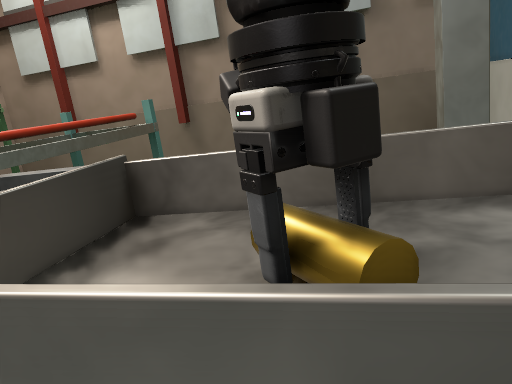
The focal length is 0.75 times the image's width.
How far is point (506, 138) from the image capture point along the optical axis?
0.32 m

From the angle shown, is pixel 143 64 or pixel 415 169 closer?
pixel 415 169

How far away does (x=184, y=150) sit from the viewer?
200.40 inches

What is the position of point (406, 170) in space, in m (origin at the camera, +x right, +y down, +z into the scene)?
(0.134, -0.019, 0.348)

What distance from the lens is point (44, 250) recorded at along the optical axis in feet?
1.03

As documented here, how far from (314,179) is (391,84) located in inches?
168.40

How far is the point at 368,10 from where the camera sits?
13.561ft

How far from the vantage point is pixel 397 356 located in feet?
0.31

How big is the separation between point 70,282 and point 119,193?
0.472 feet

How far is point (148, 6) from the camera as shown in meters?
4.67

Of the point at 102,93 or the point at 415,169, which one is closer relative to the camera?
the point at 415,169

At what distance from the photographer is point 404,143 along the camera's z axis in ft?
1.12

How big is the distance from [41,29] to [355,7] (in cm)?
392.3

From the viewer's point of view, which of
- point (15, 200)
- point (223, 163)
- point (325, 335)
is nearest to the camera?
point (325, 335)

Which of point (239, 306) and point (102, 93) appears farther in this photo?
point (102, 93)

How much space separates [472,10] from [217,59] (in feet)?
14.59

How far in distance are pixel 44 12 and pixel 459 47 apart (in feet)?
18.82

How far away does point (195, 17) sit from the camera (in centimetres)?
455.5

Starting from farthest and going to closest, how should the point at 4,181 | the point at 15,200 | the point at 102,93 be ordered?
1. the point at 102,93
2. the point at 4,181
3. the point at 15,200

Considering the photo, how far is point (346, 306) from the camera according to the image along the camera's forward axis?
0.09m

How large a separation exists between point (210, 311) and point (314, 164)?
0.336 feet

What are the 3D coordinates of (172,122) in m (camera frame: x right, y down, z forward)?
(-1.076, -0.896, 5.029)

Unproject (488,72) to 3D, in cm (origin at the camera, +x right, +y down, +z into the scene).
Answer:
(31.9, -16.4, 53.5)
